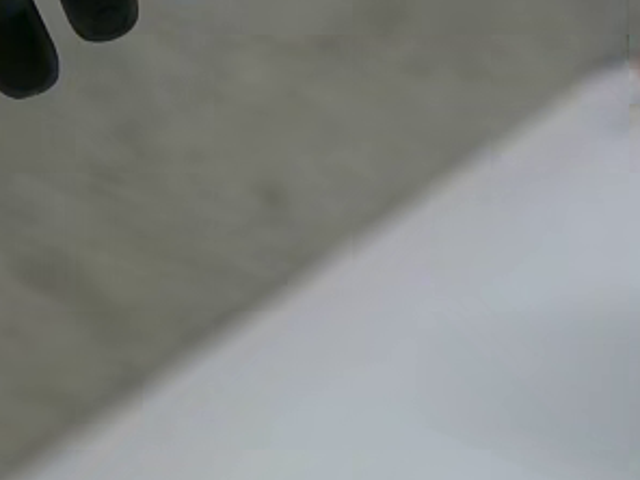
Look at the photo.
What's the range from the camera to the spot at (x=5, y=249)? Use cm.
57 cm

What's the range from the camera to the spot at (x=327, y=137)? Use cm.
72 cm

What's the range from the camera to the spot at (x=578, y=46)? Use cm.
90 cm

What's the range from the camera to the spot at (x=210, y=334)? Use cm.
65 cm

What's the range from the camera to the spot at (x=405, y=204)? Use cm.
76 cm

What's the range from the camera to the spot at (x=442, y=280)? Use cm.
54 cm

